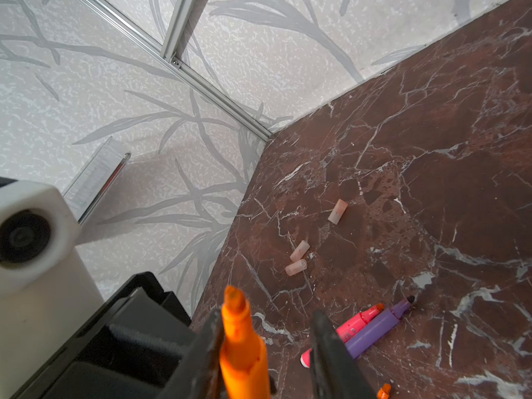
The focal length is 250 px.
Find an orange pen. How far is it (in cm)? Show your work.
Location: (244, 354)
Edges: (222, 344), (263, 340)
Size in the image = sqrt((263 - 222)**2 + (344 - 340)**2) = 41 px
True size ~ 1.2 cm
Depth = focal length * true size / size in the image = 250 * 1.2 / 41 = 7.3 cm
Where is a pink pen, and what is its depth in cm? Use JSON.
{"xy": [357, 322], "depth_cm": 28.1}
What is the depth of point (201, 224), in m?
0.764
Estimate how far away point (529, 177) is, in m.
0.231
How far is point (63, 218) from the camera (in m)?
0.106
